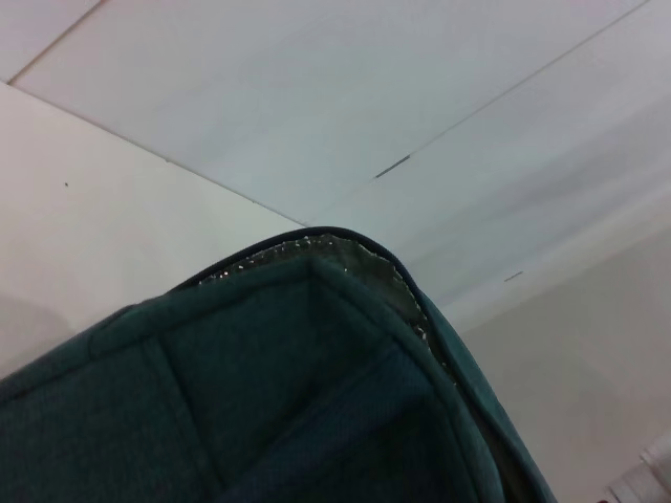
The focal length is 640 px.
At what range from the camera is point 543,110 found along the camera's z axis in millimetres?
715

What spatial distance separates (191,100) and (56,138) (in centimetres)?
10.3

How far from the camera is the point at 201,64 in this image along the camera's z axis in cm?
44.9

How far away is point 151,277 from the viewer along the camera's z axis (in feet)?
1.425

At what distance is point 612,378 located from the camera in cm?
155.3

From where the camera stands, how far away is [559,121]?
29.72 inches

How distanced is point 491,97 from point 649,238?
1079 millimetres

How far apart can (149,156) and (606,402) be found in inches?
54.85

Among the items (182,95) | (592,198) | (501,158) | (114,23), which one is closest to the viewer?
(114,23)

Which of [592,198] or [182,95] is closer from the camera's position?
[182,95]

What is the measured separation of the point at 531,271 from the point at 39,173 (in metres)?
1.153

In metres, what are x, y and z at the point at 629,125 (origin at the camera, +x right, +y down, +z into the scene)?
(0.395, -0.170, 0.849)

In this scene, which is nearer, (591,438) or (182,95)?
(182,95)

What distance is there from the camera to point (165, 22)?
404 millimetres

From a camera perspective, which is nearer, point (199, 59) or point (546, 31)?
point (199, 59)

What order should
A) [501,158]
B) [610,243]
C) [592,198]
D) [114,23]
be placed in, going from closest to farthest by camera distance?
[114,23], [501,158], [592,198], [610,243]

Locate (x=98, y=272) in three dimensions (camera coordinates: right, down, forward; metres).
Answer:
(-0.139, 0.011, 0.386)

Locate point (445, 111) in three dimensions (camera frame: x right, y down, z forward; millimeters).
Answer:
(115, -142, 634)

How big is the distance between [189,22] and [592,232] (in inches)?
41.57

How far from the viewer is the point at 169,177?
52.4 centimetres

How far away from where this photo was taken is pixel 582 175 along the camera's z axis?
953mm

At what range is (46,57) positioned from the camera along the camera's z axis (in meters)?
0.393

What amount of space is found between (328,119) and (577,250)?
0.955m
